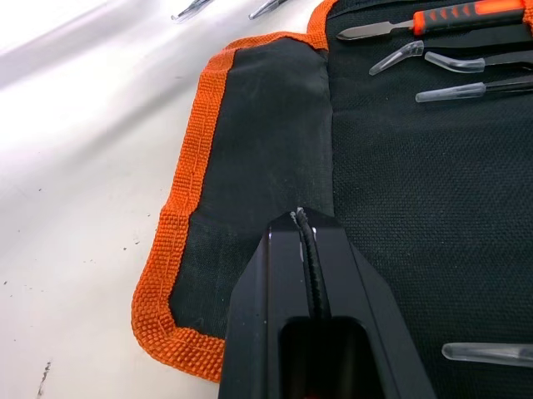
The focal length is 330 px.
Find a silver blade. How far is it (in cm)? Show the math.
Location: (381, 28)
Edges: (336, 36), (413, 23)
Size in the image = sqrt((413 - 336)^2 + (36 - 23)^2) = 78 px
True size: about 3.5 cm
Depth = focal length * true size / size in the image = 330 * 3.5 / 78 = 14.8 cm
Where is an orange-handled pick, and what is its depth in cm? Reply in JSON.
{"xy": [485, 12], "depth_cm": 13.9}
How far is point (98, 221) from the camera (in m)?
0.122
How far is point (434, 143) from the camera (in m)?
0.112
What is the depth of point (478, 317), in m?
0.081
